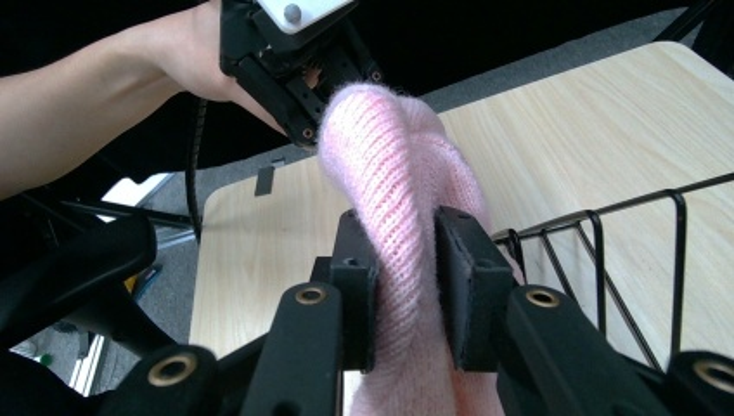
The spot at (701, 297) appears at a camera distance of 282 mm.
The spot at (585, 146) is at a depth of 381 mm.
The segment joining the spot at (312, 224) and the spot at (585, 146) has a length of 296 mm.
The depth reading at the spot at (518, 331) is 64 mm.
